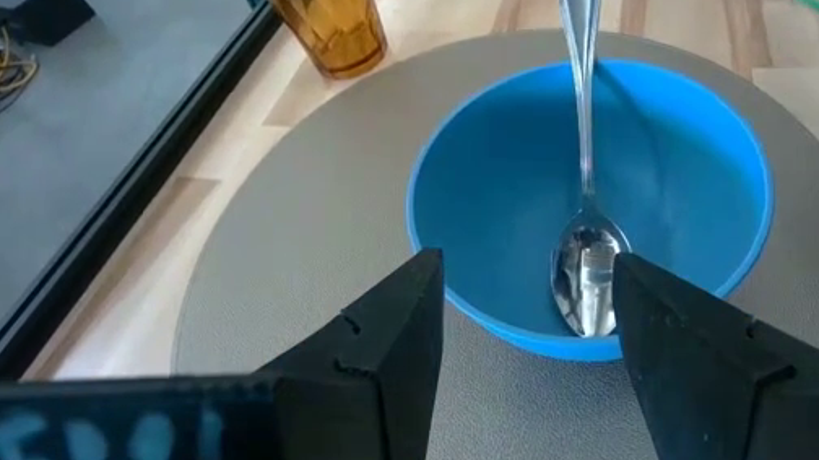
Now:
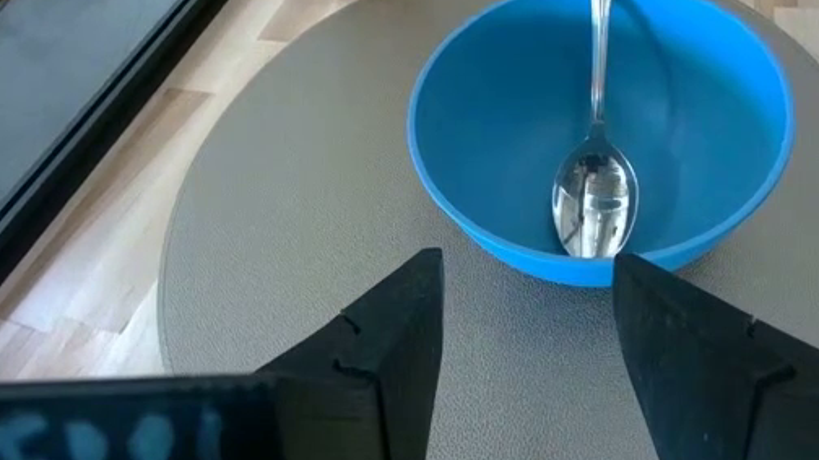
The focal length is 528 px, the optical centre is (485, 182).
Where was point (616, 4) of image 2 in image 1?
[598, 80]
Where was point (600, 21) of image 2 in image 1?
[584, 98]
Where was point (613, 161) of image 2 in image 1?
[606, 233]
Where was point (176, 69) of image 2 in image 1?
[186, 156]
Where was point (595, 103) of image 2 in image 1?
[584, 176]
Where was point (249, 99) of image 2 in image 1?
[255, 185]
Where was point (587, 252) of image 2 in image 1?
[587, 327]
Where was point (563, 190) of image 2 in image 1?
[560, 267]
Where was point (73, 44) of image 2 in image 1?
[85, 127]
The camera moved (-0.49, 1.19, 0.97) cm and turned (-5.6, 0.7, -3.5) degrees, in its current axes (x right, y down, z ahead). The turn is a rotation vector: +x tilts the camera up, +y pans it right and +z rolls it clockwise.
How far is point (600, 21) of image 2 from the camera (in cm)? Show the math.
In image 1: (584, 98)
Lens distortion: small
Without the rotation = (584, 98) rotated by (5.6, -0.7, 3.5) degrees = (586, 51)
Shift in y = 51 - 21 = 30 px
Pixels from centre = 51 - 182 = -131 px
Depth = (focal length · move down - pixels from centre · move ahead) / shift = (528 · 1.19 - (-131) · 0.97) / 30 = (628.32 - (-127.07)) / 30 = 755.39 / 30 = 25.2 cm
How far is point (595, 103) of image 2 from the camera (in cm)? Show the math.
In image 1: (584, 176)
Lens distortion: small
Without the rotation = (584, 176) rotated by (5.6, -0.7, 3.5) degrees = (580, 130)
Shift in y = 130 - 103 = 27 px
Pixels from centre = 130 - 182 = -52 px
Depth = (focal length · move down - pixels from centre · move ahead) / shift = (528 · 1.19 - (-52) · 0.97) / 27 = (628.32 - (-50.44)) / 27 = 678.76 / 27 = 25.1 cm
